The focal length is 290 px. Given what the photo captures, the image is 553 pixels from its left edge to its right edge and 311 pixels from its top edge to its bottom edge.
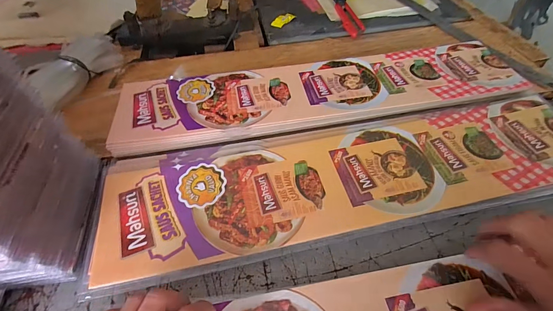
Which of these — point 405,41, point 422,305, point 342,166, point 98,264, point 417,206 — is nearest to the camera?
point 422,305

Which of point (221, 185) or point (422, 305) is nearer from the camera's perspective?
point (422, 305)

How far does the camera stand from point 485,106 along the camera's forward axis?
0.392m

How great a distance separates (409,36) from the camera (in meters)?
0.508

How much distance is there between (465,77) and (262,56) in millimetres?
312

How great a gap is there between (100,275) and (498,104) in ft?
1.649

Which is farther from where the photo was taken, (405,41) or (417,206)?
(405,41)

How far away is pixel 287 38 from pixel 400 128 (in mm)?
283

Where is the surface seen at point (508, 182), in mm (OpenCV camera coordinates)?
(251, 29, 319)

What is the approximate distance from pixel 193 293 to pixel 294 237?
106mm

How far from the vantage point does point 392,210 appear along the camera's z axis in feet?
0.994

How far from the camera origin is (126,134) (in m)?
0.365

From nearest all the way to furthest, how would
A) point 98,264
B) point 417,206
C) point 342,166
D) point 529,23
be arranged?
1. point 98,264
2. point 417,206
3. point 342,166
4. point 529,23

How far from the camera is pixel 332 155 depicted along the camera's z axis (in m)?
0.350

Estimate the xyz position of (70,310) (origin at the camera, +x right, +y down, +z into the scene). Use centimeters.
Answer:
(-18.6, 14.0, 26.6)

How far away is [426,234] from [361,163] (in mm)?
99

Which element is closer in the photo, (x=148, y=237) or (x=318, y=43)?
(x=148, y=237)

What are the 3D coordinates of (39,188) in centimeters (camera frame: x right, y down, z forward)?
(-20.8, 2.9, 25.8)

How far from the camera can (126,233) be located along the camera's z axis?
288 mm

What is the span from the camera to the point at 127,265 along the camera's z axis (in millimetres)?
272

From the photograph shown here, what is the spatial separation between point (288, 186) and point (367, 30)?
365 mm

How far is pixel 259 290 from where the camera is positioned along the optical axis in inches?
10.69

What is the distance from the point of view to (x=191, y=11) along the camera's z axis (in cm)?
61.9
